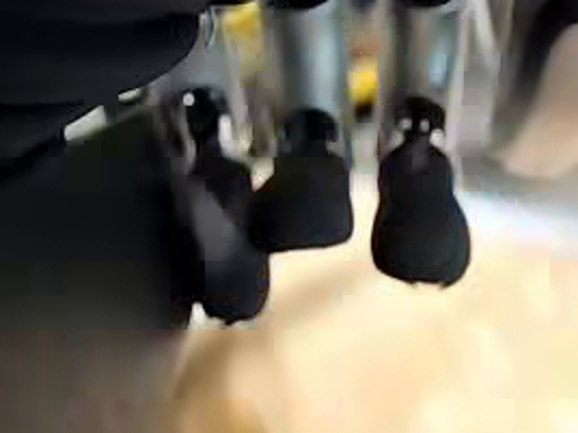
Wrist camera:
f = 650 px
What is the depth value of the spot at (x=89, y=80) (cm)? It's about 6.5 cm away.
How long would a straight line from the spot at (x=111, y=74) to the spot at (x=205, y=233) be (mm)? approx 45 mm
